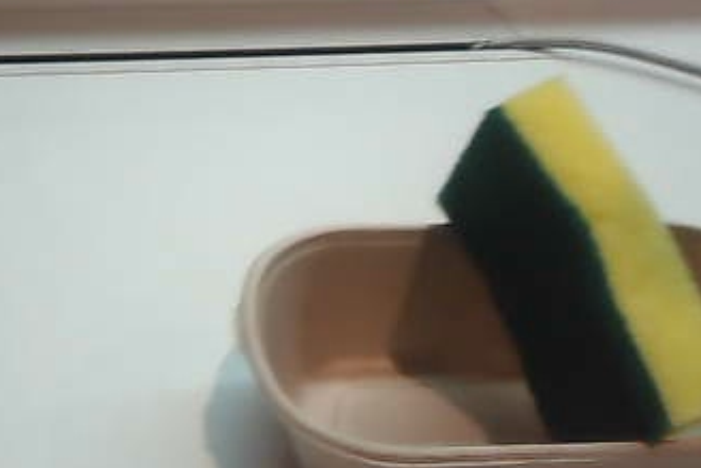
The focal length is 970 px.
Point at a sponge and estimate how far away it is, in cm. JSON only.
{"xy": [629, 360], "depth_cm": 25.8}
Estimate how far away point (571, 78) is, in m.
0.58
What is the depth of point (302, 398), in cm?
33.2
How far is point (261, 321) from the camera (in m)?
0.30
